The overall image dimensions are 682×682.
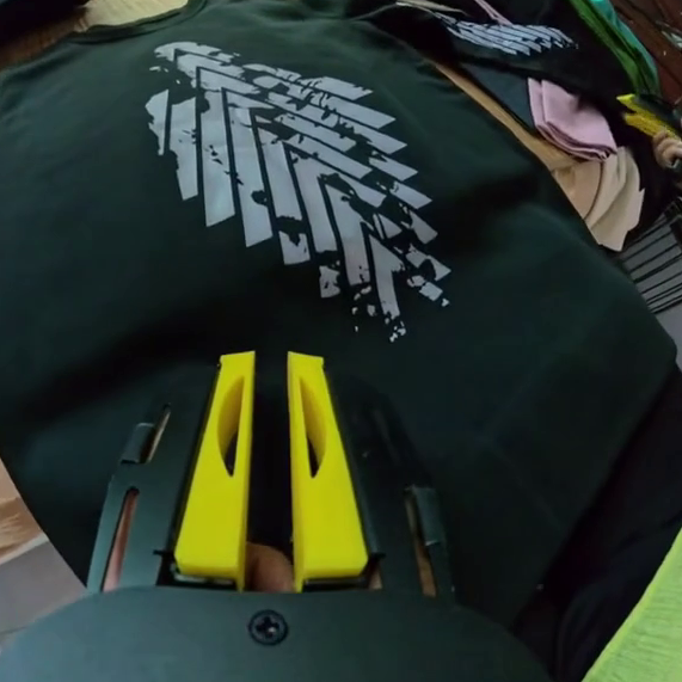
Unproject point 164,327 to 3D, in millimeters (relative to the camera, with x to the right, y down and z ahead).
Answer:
(-113, -10, 197)

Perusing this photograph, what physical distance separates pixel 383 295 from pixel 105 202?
23.2 cm

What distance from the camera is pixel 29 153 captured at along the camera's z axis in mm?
206

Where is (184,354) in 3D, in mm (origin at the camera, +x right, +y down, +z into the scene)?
(-98, 7, 197)

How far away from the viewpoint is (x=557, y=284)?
29.8 cm

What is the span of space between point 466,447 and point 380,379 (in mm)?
78

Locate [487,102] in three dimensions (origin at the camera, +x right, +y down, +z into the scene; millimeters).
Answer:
(234, -348, 415)

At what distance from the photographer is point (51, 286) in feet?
0.592

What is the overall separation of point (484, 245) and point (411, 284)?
9.4 cm

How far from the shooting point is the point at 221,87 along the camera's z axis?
28.6 cm

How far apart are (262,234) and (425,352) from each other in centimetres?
14.6

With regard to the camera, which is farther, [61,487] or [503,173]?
[503,173]

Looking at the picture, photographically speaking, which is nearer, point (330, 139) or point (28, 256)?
point (28, 256)

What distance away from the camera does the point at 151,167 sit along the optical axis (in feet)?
0.763

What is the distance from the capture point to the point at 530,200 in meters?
0.339

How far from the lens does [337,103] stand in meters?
0.314

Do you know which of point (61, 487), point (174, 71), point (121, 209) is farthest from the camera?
point (174, 71)

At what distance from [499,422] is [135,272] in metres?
0.282

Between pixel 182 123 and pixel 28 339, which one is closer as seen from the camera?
pixel 28 339

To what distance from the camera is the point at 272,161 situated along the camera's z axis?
0.265 meters

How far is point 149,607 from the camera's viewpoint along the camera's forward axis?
0.128 feet

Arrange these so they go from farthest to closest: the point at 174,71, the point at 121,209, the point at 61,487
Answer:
the point at 174,71 > the point at 121,209 > the point at 61,487

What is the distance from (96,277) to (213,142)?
6.31 inches
